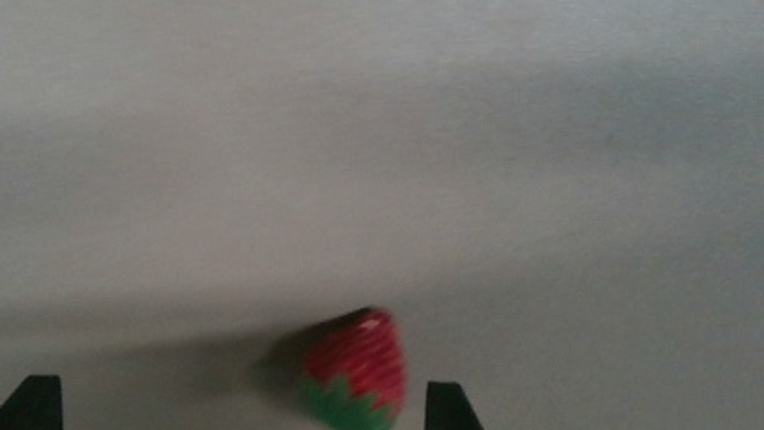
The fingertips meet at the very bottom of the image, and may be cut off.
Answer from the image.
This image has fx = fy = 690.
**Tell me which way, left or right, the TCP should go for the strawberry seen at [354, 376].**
right

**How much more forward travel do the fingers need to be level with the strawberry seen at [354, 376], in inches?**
about 0.8 inches

